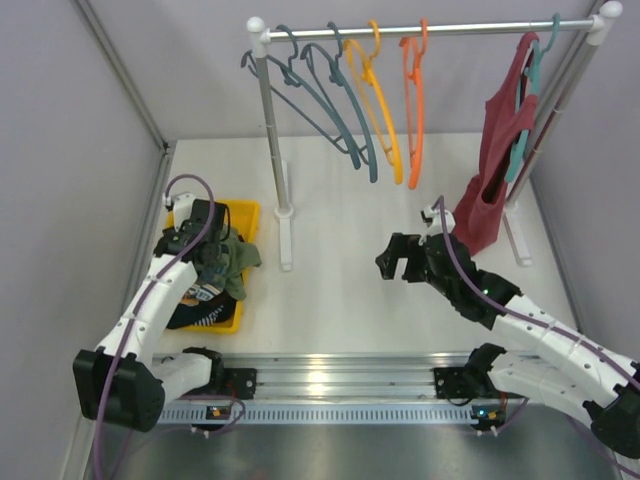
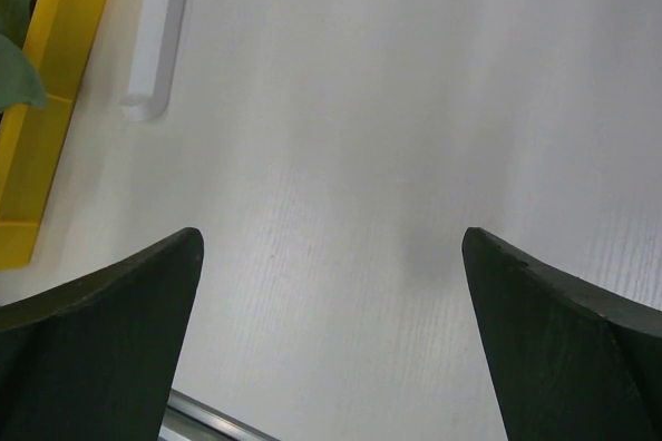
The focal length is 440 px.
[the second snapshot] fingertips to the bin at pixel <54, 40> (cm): 38.5
